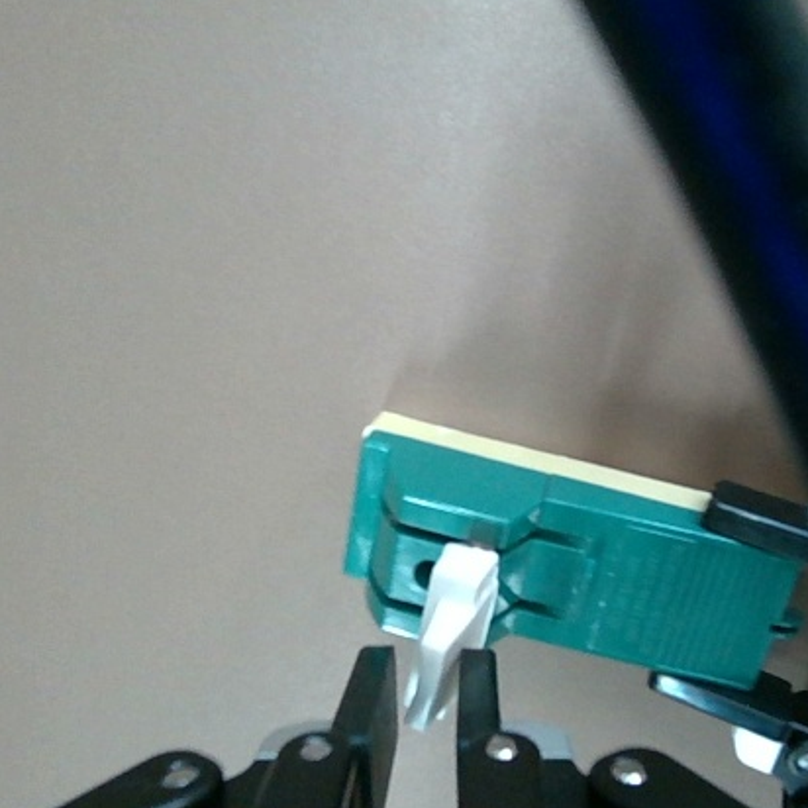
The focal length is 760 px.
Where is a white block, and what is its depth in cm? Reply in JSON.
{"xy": [452, 628], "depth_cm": 15.7}
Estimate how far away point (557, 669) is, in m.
0.244
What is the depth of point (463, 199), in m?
0.203
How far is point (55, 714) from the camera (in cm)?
29.1
